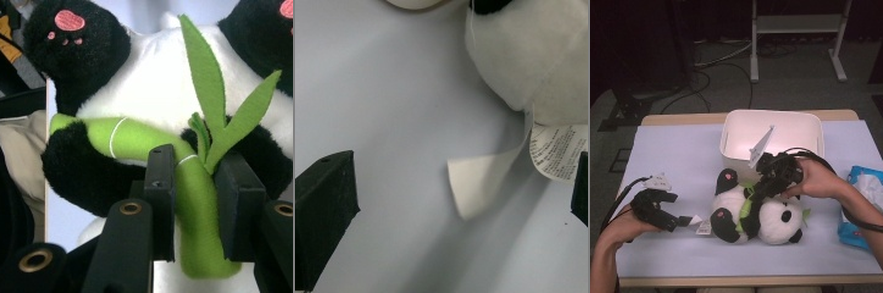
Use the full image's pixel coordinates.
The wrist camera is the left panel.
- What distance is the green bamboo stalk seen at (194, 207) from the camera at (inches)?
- 3.5 inches
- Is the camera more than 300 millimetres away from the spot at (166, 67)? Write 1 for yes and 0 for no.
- 0
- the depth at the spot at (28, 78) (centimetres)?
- 112.8 centimetres
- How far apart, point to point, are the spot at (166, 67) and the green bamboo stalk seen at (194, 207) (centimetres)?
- 6.1 centimetres
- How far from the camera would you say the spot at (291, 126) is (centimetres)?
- 11.3 centimetres
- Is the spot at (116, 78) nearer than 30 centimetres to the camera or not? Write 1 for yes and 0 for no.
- 1
